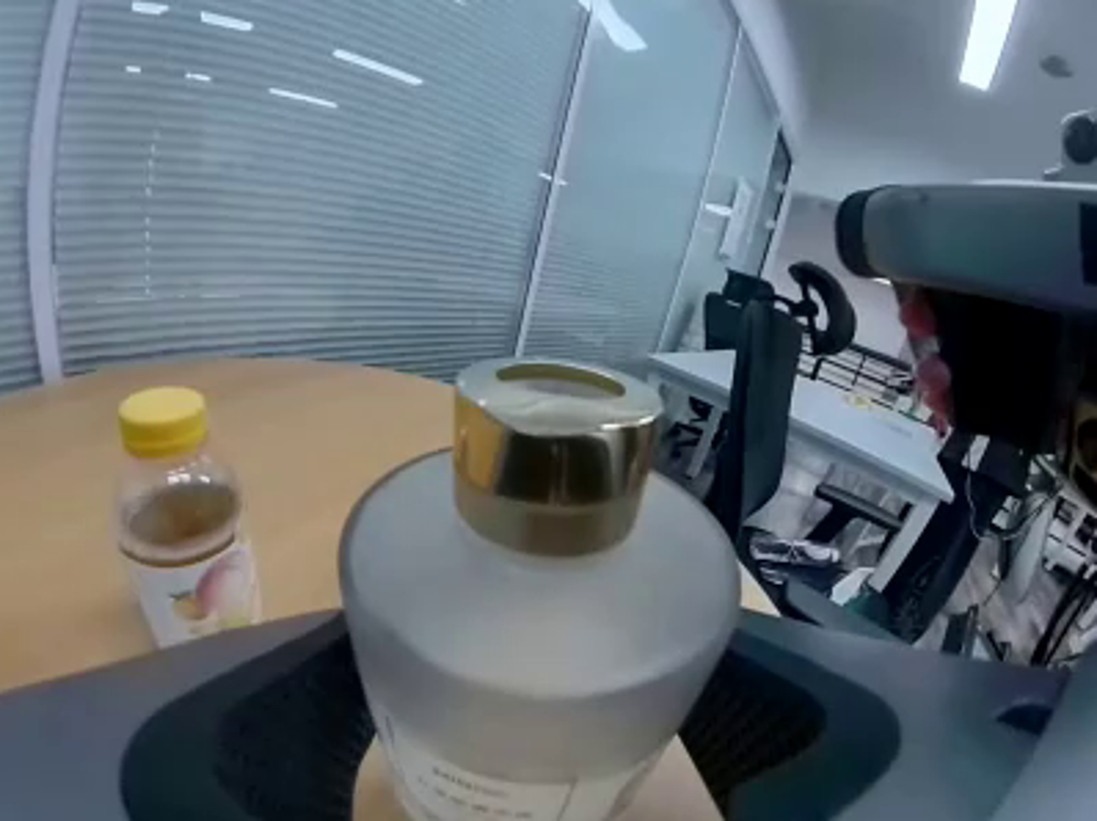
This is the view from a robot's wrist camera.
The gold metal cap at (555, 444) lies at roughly 0.046 meters from the camera.
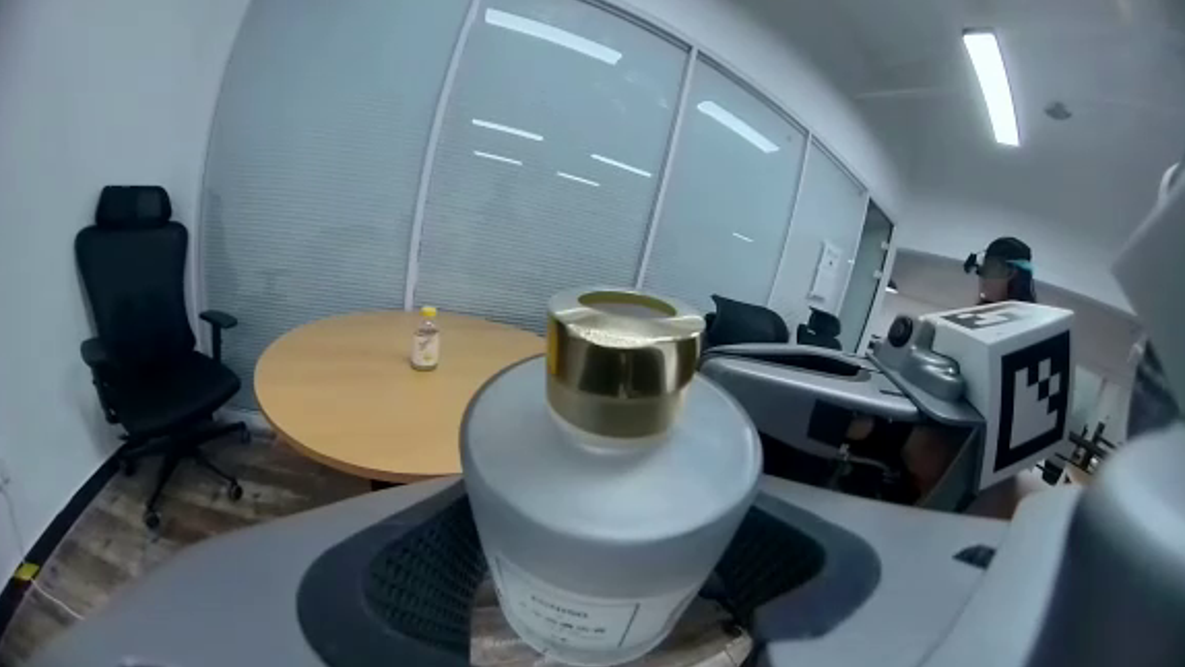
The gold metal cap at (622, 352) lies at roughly 0.045 meters from the camera.
